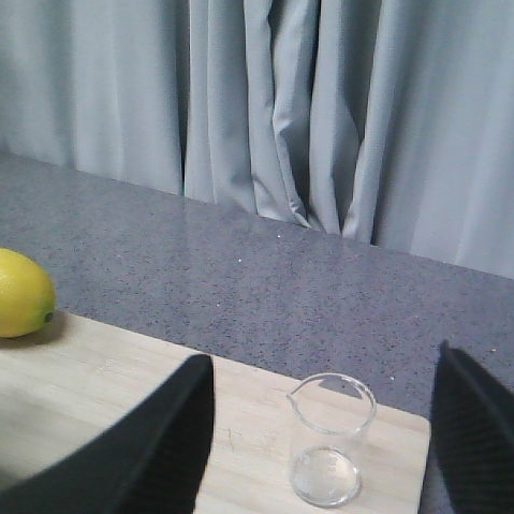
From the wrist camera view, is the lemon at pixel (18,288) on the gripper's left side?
Yep.

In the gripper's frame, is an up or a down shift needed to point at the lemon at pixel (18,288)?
Down.

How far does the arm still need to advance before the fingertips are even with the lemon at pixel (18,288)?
0.253m.

